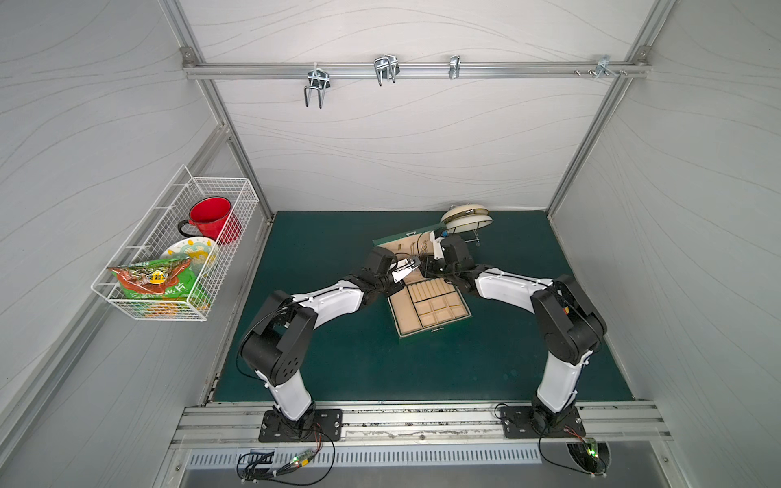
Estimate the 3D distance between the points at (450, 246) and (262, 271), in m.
0.695
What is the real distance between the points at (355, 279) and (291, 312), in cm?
21.3
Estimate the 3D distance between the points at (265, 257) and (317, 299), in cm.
65.2
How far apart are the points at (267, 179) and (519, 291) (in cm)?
98.0
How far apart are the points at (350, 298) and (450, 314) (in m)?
0.385
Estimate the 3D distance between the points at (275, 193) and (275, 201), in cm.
4.9
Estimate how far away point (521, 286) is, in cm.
58.5
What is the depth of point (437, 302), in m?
0.935
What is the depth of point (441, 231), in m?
0.869
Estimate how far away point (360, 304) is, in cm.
67.6
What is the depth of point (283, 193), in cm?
117.2
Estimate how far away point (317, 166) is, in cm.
108.5
